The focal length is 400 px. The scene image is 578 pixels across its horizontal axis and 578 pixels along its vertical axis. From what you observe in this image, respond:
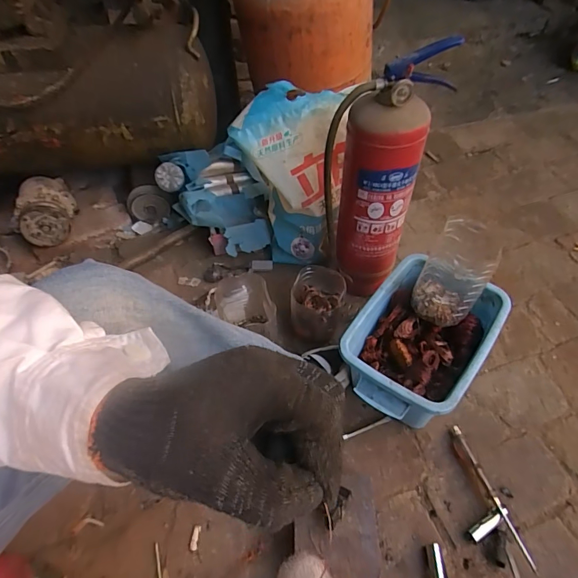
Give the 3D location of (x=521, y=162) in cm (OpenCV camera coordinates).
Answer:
(63.6, -34.7, 110.2)

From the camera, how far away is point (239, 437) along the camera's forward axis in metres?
0.188

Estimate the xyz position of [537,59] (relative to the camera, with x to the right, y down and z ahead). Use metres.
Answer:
(0.824, -0.762, 1.335)

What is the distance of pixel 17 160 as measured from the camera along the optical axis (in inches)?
36.37

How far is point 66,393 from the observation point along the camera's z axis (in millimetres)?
214

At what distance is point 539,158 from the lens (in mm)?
1101

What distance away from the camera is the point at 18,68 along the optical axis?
0.797m

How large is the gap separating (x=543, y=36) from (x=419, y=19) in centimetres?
41.5

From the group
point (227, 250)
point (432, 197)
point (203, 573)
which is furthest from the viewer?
point (432, 197)

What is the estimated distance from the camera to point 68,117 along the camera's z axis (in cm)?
85.1

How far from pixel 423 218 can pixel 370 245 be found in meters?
0.313

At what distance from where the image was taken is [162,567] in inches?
23.94

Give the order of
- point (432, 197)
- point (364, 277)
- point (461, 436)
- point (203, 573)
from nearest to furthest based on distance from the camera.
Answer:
point (203, 573), point (461, 436), point (364, 277), point (432, 197)

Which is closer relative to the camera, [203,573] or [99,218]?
[203,573]

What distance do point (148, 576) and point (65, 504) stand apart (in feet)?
0.604

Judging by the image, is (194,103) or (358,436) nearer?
(358,436)

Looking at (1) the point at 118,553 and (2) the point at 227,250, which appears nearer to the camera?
(1) the point at 118,553

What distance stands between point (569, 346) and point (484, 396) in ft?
0.696

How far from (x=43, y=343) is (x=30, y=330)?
0.045ft

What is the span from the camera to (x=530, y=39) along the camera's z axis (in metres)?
1.367

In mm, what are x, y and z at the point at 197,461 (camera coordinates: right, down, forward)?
(-42, 78, 183)

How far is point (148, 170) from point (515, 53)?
1268 millimetres

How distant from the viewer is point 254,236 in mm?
910
